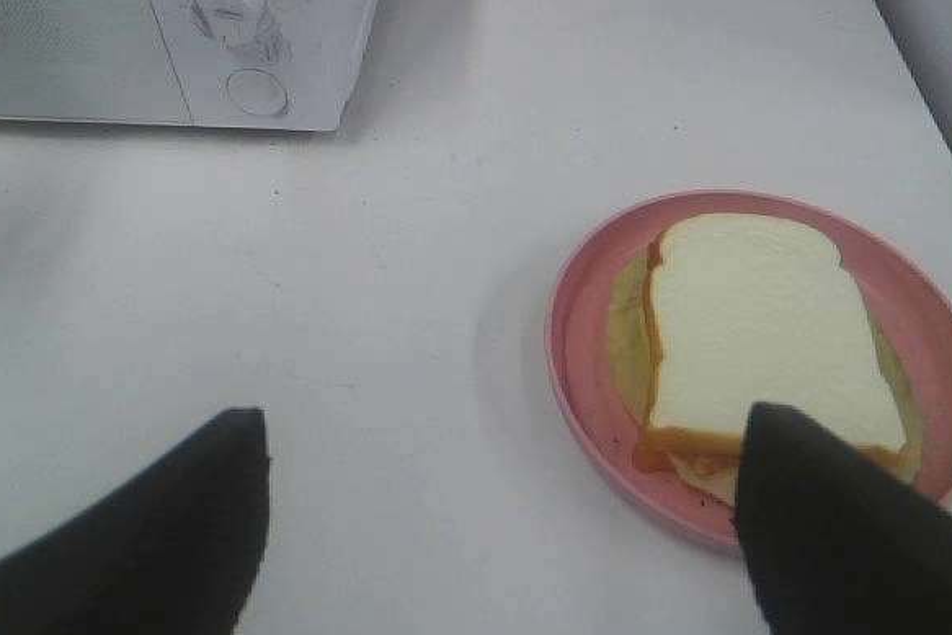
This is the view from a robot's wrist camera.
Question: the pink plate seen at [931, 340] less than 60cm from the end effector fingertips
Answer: Yes.

